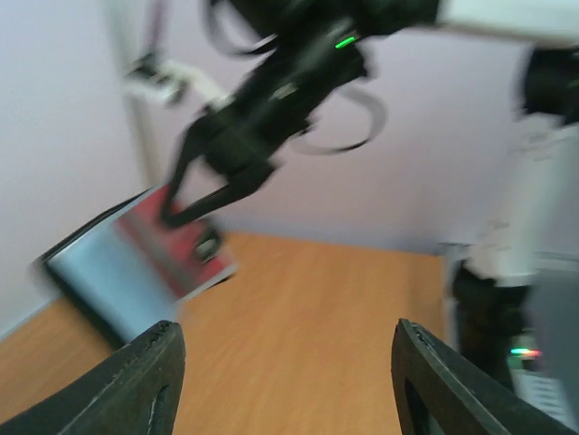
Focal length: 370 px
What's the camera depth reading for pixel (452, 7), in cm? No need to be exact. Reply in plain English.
Approximately 26 centimeters.
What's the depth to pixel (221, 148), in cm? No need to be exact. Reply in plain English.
Depth: 25 centimeters.
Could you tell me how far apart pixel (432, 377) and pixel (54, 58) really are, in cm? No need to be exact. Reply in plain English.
About 82 centimeters.
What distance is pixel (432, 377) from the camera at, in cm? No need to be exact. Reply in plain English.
8 centimeters, roughly.
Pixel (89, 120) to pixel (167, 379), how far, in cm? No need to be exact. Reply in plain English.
roughly 81 centimeters
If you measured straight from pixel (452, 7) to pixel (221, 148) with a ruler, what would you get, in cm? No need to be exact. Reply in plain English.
roughly 19 centimeters
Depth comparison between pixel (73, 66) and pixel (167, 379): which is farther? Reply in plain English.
pixel (73, 66)
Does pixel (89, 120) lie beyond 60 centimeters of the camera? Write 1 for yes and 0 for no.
1
